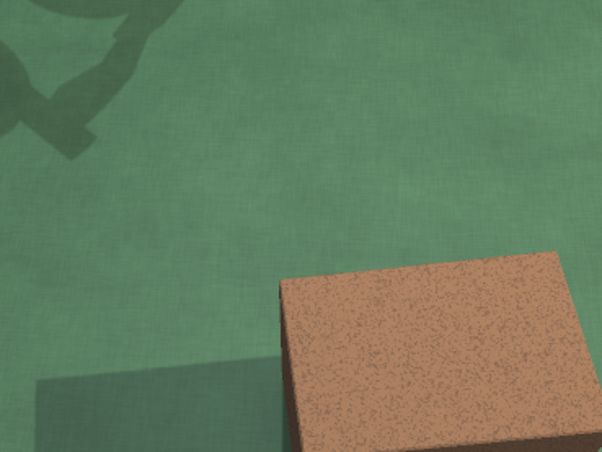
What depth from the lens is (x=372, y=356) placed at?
1.239 feet

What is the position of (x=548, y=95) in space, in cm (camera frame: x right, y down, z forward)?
(14.5, -7.7, 57.9)

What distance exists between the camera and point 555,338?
1.256 feet

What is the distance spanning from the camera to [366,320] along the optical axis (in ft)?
1.267

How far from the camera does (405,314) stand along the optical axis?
1.273 feet

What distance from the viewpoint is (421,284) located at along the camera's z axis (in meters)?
0.395

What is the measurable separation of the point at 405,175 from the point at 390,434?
21.8 centimetres

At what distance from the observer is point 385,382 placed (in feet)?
1.220

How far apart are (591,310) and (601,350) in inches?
0.87

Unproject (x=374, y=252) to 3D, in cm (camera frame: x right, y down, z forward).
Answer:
(3.9, 1.4, 52.0)

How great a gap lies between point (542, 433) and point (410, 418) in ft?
0.158

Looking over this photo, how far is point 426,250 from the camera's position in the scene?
0.521 meters

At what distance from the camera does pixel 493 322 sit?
38.6 cm

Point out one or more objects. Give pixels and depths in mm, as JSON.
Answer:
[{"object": "box", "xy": [436, 390], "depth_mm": 370}]
